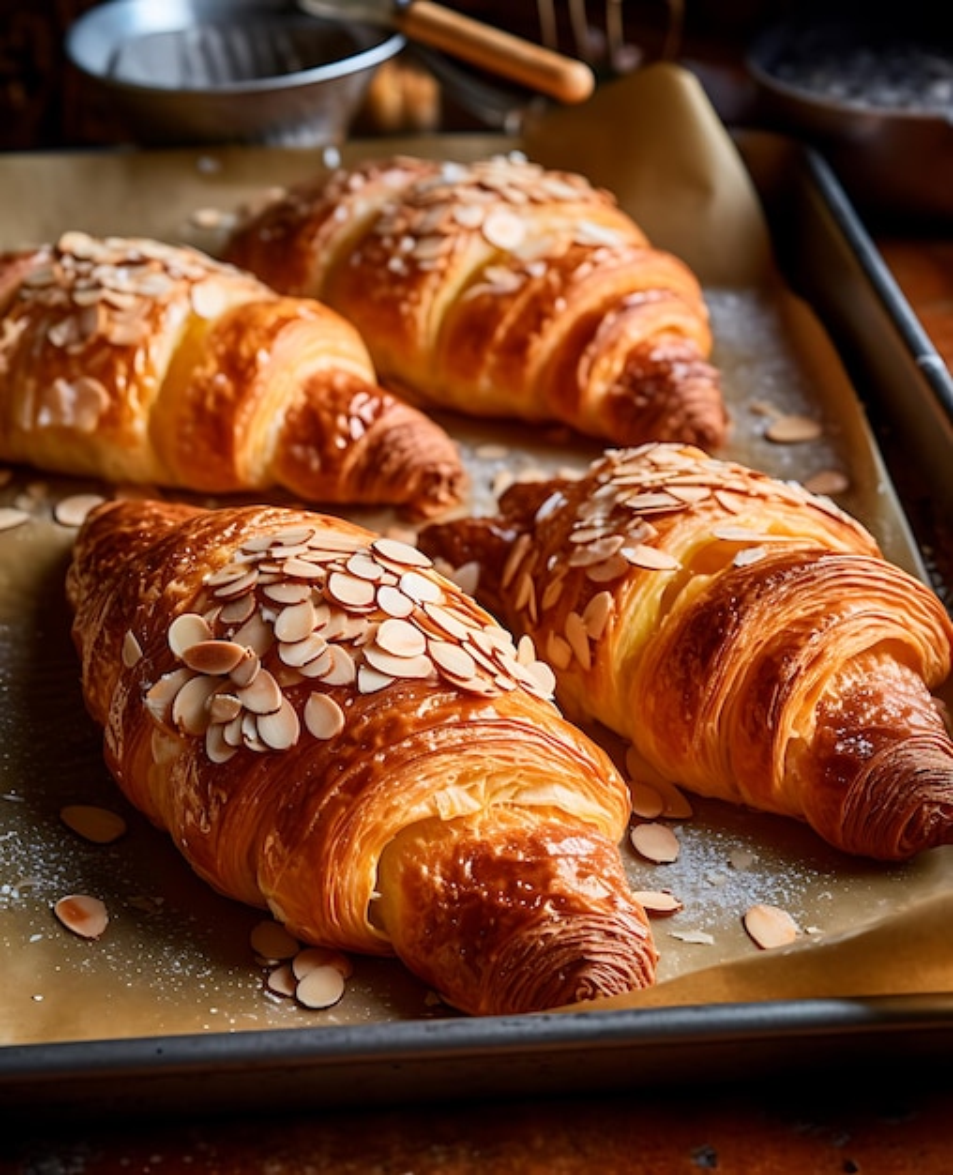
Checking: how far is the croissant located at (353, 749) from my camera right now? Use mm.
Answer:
about 412 mm
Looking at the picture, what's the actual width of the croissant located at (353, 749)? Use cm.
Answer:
about 7.0 cm
